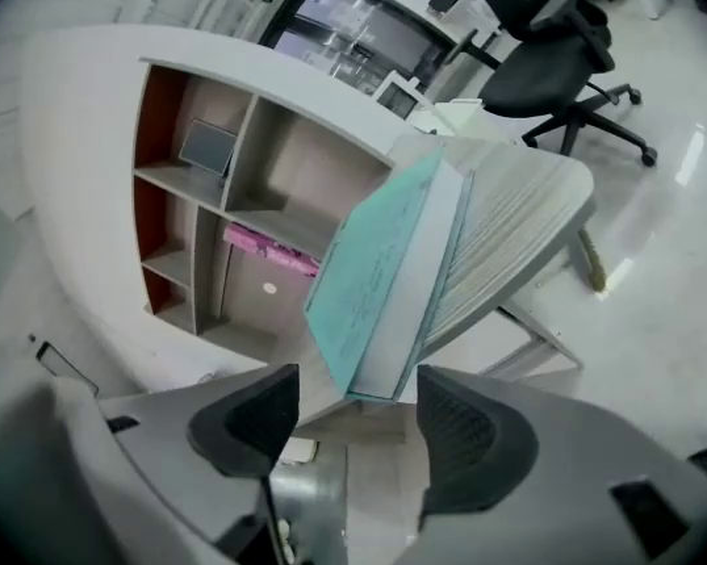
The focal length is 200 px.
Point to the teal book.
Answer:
[383,272]

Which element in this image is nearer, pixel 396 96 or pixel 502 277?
pixel 502 277

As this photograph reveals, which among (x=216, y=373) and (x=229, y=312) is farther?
(x=216, y=373)

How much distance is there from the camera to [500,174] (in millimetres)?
97

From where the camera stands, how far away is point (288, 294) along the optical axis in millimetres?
696

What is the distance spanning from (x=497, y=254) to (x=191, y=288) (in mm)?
705

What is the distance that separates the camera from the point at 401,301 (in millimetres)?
111

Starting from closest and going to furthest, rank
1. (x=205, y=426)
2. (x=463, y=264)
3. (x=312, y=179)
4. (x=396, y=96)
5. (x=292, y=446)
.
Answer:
(x=205, y=426), (x=463, y=264), (x=312, y=179), (x=292, y=446), (x=396, y=96)

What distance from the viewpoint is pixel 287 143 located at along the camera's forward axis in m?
0.38

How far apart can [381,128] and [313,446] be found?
4.659 feet

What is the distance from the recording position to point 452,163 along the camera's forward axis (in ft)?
0.48

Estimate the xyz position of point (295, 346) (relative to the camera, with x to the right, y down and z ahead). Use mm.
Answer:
(-133, 146, 437)

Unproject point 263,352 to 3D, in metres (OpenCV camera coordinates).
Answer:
(-0.384, 0.304, 0.792)

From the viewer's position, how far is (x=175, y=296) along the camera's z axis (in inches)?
27.58

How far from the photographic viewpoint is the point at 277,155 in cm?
39.9

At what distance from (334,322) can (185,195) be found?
0.44 meters

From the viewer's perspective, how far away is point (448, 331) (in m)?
0.10

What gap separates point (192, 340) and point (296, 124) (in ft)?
3.99
